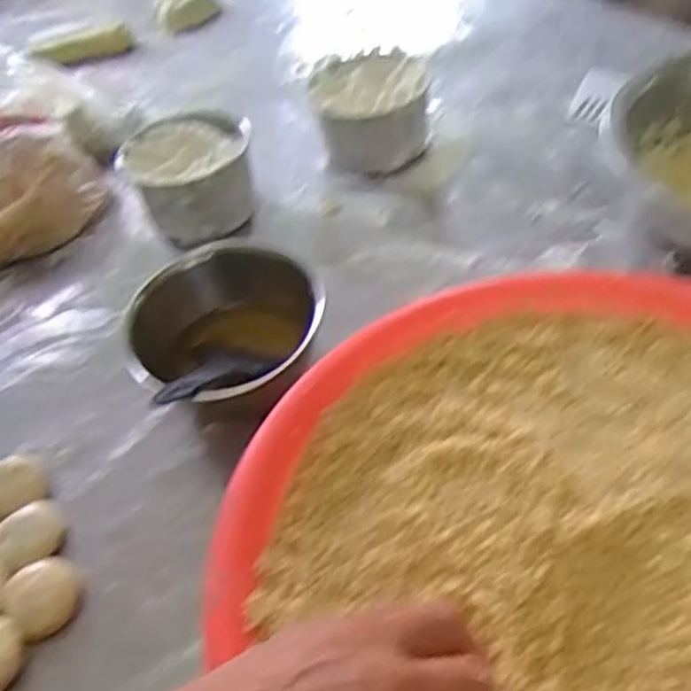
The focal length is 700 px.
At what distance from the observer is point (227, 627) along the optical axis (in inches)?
15.27

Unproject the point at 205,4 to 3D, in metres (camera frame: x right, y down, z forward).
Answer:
(-0.225, -0.545, 1.121)

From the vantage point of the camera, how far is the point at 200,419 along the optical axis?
2.134 ft

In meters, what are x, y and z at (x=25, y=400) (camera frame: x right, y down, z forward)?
(-0.316, 0.055, 0.692)

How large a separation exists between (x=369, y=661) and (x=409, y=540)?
142 millimetres

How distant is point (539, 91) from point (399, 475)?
0.675m

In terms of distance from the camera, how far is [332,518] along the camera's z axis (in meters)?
0.443

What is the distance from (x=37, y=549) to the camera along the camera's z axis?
1.889 ft

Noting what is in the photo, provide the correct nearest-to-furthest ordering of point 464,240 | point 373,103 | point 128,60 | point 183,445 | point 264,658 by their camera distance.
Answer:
point 264,658 → point 183,445 → point 464,240 → point 373,103 → point 128,60

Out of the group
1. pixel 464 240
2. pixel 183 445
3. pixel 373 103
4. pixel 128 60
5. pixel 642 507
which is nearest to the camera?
pixel 642 507

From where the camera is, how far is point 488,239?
2.449 ft

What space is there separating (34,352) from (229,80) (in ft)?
1.833

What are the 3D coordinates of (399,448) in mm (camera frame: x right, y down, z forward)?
(36, 68, 463)

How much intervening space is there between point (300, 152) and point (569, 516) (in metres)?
0.623

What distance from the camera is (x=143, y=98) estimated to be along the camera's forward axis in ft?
3.289

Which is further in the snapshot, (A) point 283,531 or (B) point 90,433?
(B) point 90,433

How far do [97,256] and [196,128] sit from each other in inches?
7.35

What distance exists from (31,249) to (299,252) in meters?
0.328

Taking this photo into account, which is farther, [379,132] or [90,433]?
[379,132]

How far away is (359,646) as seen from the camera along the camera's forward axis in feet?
0.953

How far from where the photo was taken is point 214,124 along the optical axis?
0.810 meters

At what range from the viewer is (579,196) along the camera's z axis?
0.779 meters

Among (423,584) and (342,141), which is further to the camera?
(342,141)
